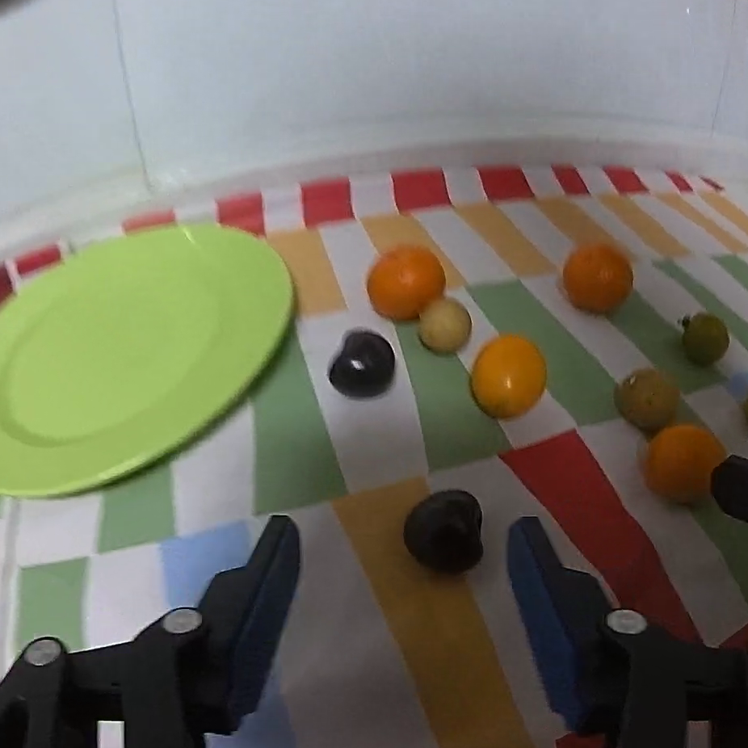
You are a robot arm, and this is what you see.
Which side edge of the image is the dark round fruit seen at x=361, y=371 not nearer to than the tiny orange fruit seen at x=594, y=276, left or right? Right
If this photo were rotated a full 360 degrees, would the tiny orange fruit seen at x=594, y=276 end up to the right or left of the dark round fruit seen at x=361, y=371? Right
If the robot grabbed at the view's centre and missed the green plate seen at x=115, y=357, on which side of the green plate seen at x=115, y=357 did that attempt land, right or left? Right
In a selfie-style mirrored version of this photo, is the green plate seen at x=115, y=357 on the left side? No
